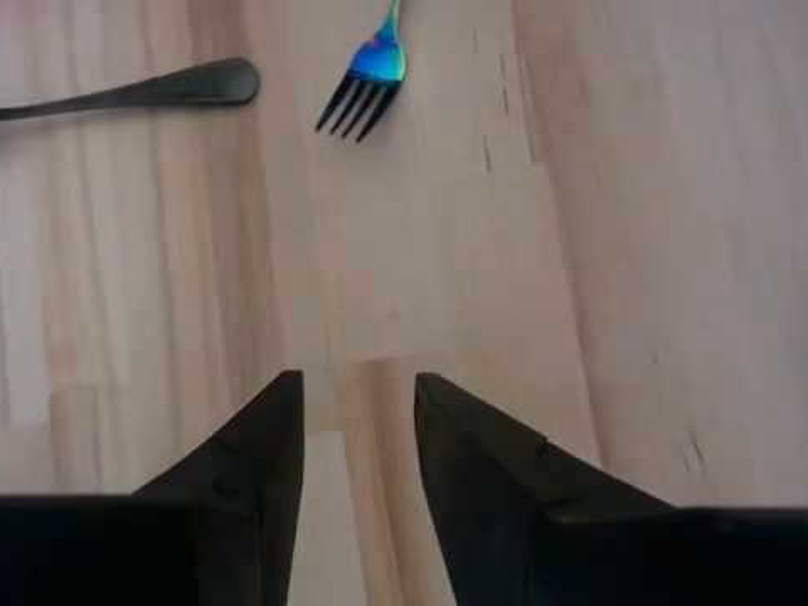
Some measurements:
[request] If a laser dot intended for the dark fork @ <69, 103> fell on the blue fork @ <367, 76>, would the dot be off to the left or right of where it should be?
[reply] right
[request] Which direction, right or left, is a sideways-moving arm going if it passes over the dark fork @ <69, 103> before the blue fork @ <367, 76>?
[reply] right
